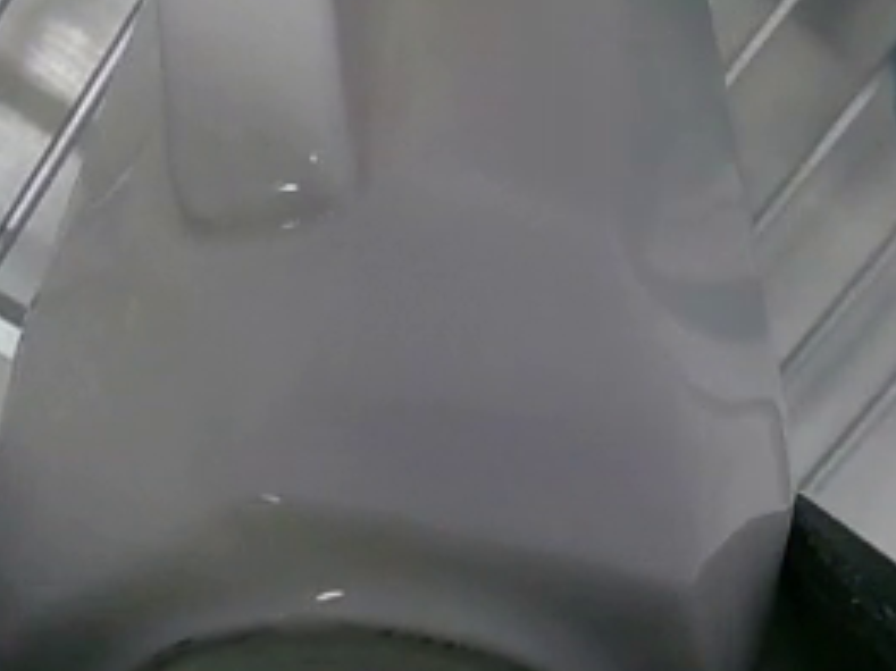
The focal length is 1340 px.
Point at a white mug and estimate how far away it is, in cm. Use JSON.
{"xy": [393, 372], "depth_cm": 10.0}
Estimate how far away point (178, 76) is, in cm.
10.5
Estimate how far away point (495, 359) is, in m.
0.102
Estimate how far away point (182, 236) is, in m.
0.107
